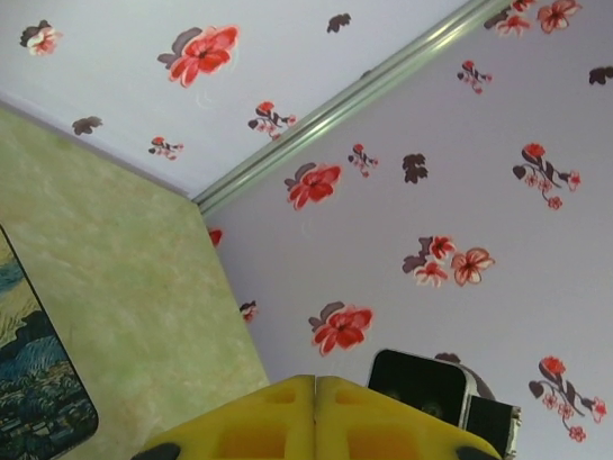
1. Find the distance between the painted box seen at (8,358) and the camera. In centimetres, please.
Close to 27.3 centimetres.
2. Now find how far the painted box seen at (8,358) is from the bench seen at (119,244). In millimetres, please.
Around 328 millimetres.
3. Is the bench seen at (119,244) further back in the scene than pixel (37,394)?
Yep
